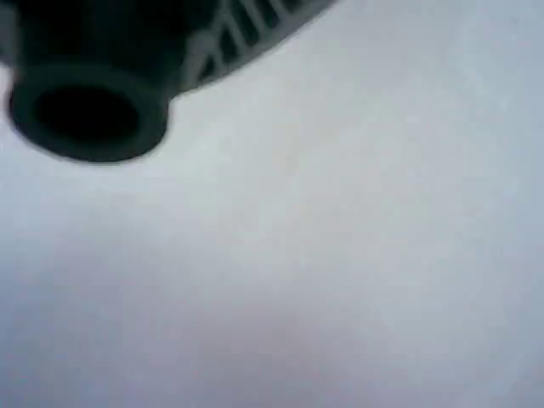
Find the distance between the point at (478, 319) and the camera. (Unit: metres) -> 0.201
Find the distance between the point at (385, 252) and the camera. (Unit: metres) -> 0.188
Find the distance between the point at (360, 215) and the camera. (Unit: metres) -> 0.182
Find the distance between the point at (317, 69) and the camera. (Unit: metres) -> 0.160
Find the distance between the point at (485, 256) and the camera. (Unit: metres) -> 0.187
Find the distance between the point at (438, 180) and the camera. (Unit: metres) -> 0.175
